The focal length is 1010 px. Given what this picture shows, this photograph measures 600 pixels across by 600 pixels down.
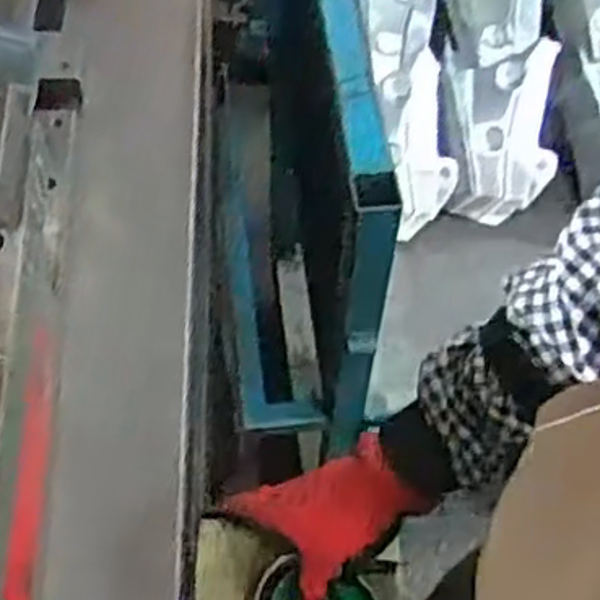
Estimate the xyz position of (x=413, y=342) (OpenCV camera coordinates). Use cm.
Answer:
(13.2, 4.9, 117.8)

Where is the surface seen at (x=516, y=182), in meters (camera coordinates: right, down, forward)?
(0.264, -0.143, 1.243)

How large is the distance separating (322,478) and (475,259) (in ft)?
2.21

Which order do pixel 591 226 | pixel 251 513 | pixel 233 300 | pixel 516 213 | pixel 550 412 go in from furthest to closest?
1. pixel 516 213
2. pixel 233 300
3. pixel 251 513
4. pixel 591 226
5. pixel 550 412

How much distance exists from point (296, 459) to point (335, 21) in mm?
484

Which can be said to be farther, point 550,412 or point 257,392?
point 257,392

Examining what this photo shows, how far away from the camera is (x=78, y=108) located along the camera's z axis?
760 millimetres

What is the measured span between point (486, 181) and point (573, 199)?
11.3 cm

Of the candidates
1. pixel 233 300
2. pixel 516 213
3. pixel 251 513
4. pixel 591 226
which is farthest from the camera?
pixel 516 213

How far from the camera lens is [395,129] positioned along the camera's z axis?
48.19 inches

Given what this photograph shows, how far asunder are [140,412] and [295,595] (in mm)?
172

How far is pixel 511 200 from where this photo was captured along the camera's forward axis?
1240 millimetres

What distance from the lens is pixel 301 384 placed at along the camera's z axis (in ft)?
5.54

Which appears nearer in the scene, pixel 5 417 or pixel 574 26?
pixel 5 417

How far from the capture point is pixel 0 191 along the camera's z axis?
54.2 centimetres

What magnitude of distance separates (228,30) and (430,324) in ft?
1.35

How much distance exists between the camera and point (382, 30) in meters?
1.37

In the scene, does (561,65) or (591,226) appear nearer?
(591,226)

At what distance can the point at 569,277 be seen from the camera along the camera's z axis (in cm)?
47.2

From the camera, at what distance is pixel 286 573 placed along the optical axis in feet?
1.91

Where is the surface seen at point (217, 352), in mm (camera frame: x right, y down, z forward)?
(-89, 56, 1079)

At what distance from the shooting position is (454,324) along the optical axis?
1195 millimetres

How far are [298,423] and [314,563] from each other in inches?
21.58
